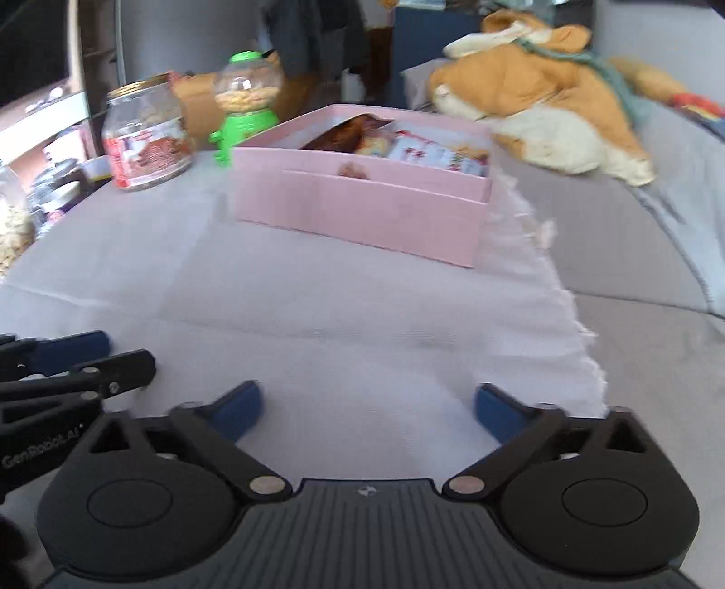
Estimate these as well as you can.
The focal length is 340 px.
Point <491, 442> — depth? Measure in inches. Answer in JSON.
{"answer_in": 5.3}
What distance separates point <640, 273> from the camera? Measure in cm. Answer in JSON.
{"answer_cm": 39.3}
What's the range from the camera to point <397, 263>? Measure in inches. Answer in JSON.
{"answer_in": 8.9}
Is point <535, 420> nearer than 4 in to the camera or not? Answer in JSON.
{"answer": true}
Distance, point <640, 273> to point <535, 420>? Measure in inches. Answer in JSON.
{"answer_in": 19.5}
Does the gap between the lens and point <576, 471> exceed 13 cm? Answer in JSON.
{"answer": false}
